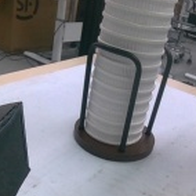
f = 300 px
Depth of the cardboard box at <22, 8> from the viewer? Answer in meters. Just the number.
2.49
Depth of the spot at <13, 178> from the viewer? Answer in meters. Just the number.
0.09
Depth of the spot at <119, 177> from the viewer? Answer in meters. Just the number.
0.33
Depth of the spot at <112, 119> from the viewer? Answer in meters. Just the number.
0.35
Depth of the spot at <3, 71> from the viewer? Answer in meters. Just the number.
2.23
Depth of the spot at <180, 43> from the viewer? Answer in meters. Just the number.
4.01
